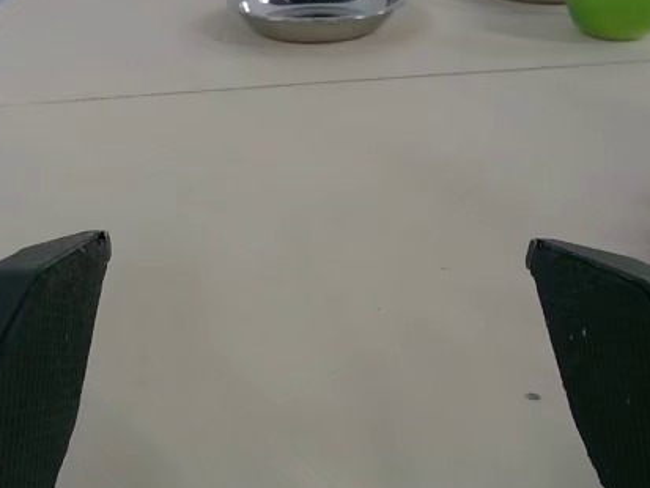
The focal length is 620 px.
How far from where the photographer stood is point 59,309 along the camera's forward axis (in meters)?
0.08

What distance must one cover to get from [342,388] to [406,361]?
0.91 inches

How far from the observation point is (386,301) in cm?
22.2

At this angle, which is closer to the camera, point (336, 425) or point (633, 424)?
point (633, 424)

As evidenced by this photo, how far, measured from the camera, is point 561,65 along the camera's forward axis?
42.1cm

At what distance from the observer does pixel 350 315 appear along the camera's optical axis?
215 millimetres

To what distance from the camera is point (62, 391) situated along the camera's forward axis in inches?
3.13

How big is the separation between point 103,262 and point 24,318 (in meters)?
0.03

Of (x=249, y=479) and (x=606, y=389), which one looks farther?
(x=249, y=479)

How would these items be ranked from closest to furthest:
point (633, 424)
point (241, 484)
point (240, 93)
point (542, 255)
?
point (633, 424) → point (542, 255) → point (241, 484) → point (240, 93)

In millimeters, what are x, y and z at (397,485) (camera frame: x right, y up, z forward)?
(18, -61, 161)

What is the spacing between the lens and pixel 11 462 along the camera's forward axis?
6.5 centimetres

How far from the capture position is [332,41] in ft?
1.53

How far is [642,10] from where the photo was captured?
0.44 meters

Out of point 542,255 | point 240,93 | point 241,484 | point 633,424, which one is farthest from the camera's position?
point 240,93

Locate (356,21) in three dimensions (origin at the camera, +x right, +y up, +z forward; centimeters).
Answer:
(2.3, 16.5, 45.5)

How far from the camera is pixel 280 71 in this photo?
1.368 feet

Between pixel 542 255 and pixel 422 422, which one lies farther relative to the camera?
pixel 422 422

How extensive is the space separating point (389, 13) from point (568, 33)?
0.449 ft

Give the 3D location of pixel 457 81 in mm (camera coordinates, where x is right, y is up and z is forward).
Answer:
(83, 104, 399)

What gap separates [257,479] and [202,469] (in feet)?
0.05

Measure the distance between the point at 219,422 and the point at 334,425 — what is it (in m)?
0.03
